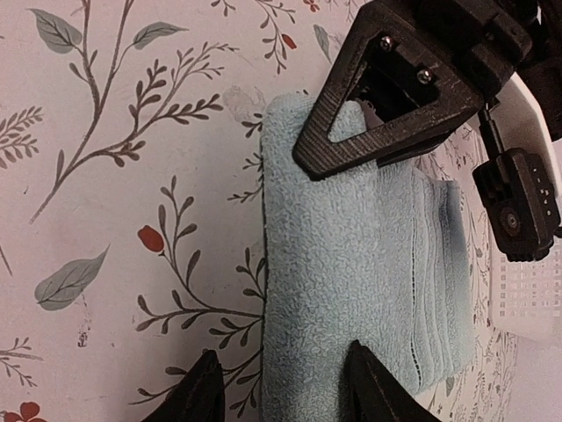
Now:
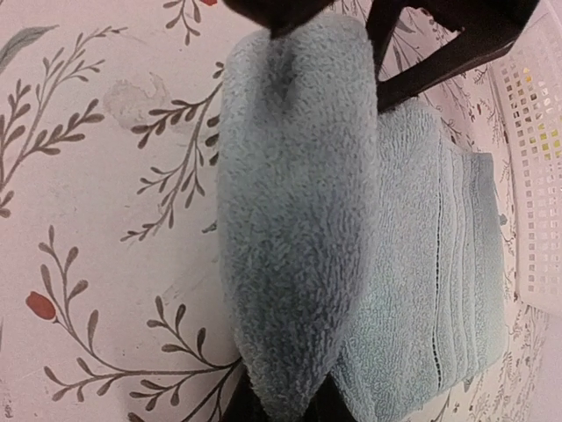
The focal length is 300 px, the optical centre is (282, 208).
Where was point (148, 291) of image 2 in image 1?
[241, 242]
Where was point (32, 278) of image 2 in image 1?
[149, 214]
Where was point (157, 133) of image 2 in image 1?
[258, 130]
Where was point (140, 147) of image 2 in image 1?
[246, 136]
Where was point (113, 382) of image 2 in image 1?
[198, 317]
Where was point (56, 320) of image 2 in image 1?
[162, 253]
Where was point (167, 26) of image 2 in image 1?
[265, 56]
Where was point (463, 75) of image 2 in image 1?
[454, 131]
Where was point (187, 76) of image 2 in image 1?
[278, 96]
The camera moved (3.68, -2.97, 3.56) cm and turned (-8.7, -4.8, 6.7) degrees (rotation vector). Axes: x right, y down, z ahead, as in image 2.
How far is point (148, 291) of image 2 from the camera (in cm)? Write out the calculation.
In image 1: (241, 242)
Lens distortion: too large to triangulate
Depth by eye ≈ 8.6 cm
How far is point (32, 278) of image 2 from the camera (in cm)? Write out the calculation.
In image 1: (149, 214)
Lens distortion: too large to triangulate
Depth by eye ≈ 6.8 cm
